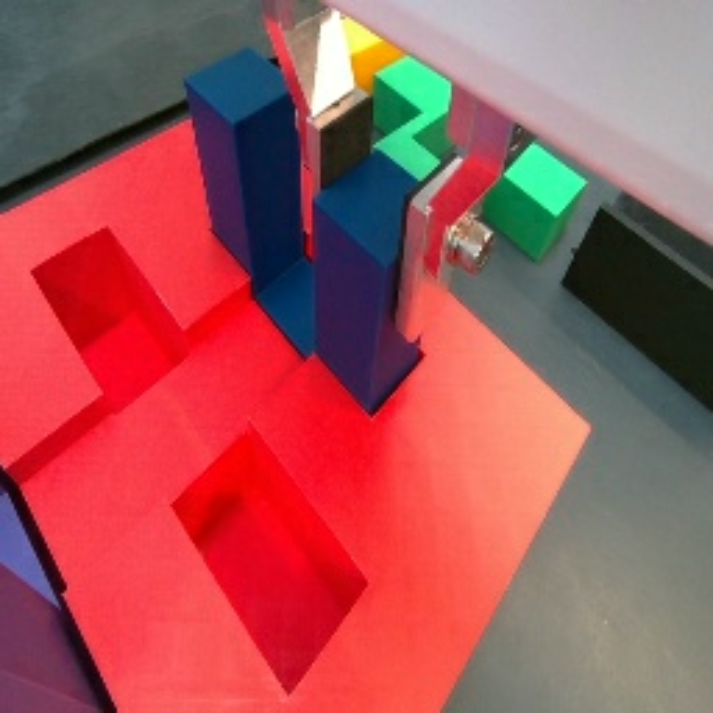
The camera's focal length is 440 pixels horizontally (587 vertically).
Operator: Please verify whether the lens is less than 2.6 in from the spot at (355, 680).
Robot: no
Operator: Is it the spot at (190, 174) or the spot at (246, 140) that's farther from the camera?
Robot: spot at (190, 174)
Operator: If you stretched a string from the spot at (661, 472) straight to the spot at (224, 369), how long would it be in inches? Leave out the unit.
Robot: 8.9
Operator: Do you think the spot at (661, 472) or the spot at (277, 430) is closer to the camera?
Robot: spot at (277, 430)
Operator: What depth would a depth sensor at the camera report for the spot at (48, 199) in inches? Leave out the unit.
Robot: 7.9
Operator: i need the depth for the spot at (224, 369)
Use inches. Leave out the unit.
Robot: 7.1
